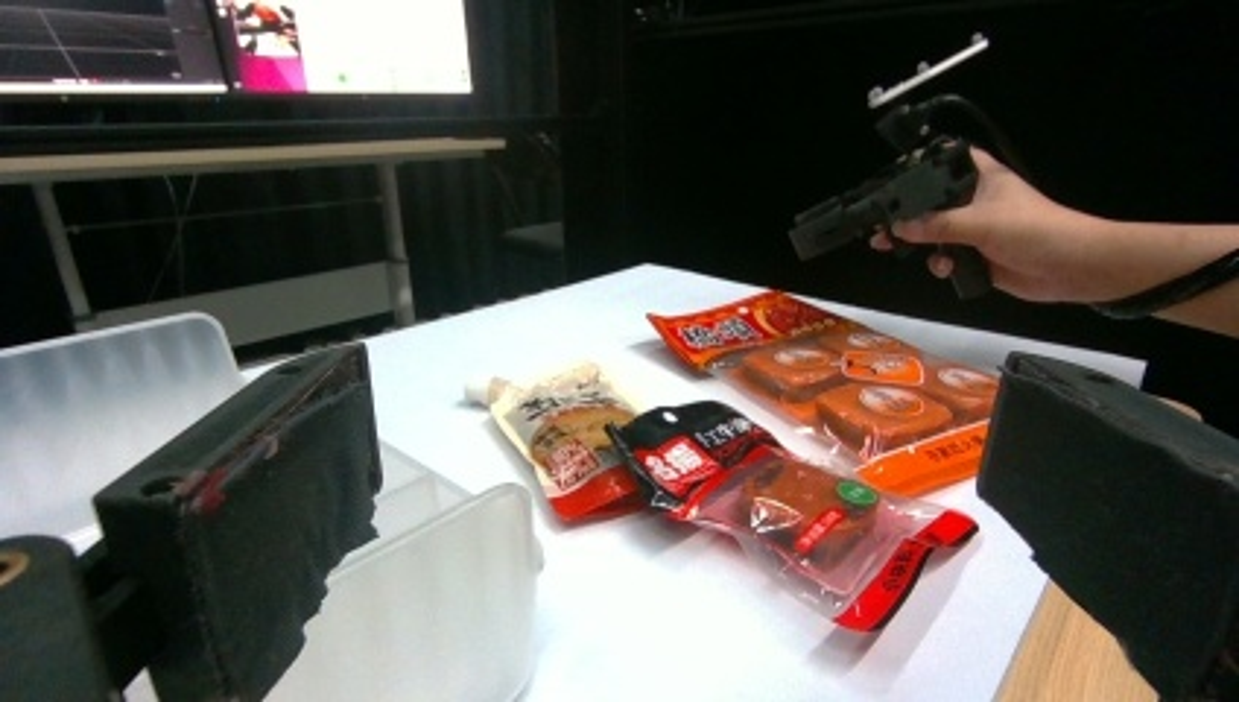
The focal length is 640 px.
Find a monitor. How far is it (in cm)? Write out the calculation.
Location: (302, 48)
Endpoints: (220, 46), (466, 46)
Size in pixels = 466 − 220 = 246 px
Actual size ≈ 58.5 cm
Distance = focal length × actual size / size in pixels = 640 × 58.5 / 246 = 152.2 cm
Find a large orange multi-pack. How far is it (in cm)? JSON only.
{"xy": [895, 405], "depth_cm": 36.7}
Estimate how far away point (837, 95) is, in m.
1.230
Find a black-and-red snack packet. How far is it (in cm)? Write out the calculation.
Location: (837, 536)
Endpoints: (612, 435), (917, 577)
Size in pixels = √((917 − 612)² + (577 − 435)²) = 336 px
Actual size ≈ 14.7 cm
Distance = focal length × actual size / size in pixels = 640 × 14.7 / 336 = 28.0 cm
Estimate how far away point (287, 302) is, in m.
1.736
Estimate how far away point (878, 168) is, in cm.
119.9
